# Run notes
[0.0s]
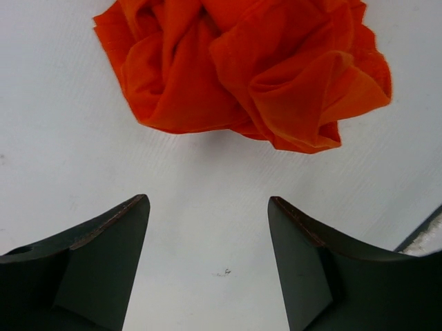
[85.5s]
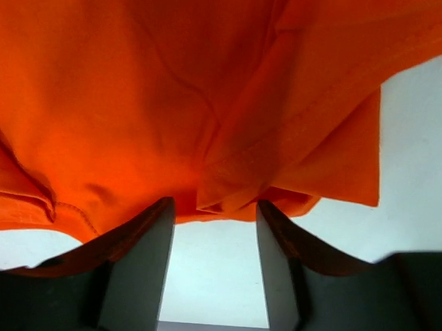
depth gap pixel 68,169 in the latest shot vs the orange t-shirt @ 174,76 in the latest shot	4.7 cm
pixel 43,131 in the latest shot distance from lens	14.8 cm
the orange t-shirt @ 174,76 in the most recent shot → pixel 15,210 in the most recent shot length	14.5 cm
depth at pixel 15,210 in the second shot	19.4 cm
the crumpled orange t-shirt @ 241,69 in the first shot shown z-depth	17.5 cm
